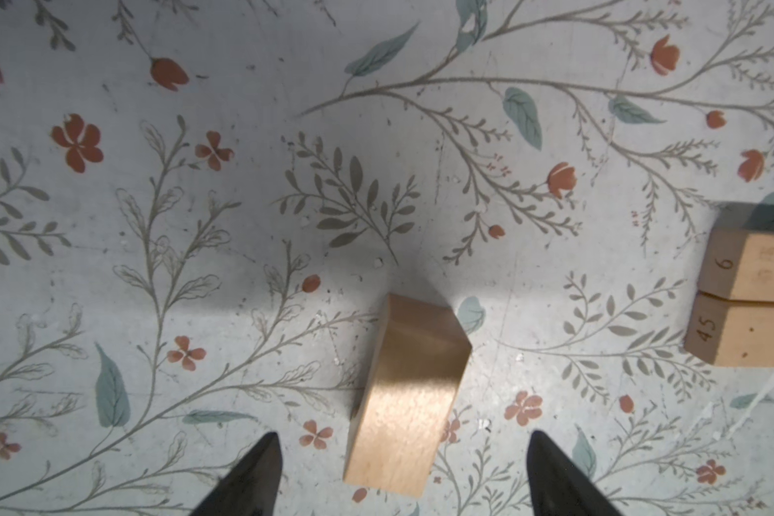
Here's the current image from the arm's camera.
The true width of the tan wood block is 0.03 metres.
